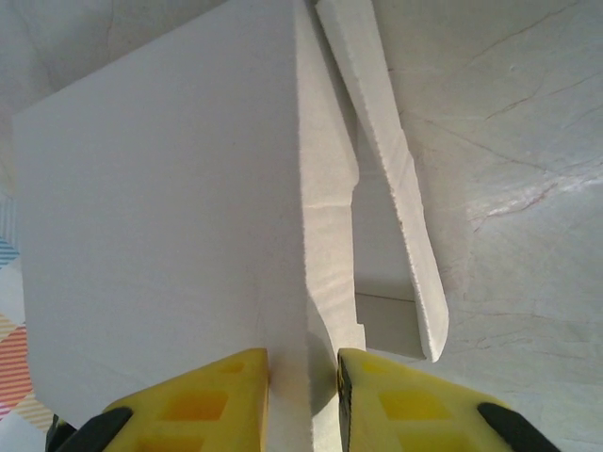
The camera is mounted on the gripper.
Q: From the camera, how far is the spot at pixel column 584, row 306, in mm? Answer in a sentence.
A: Relative to the camera, the spot at pixel column 584, row 306 sits at a depth of 129 millimeters.
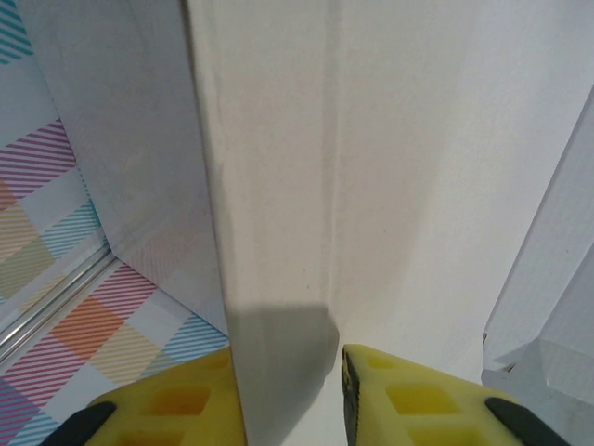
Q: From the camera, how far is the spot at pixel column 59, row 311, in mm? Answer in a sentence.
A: Relative to the camera, the spot at pixel column 59, row 311 sits at a depth of 655 millimeters.
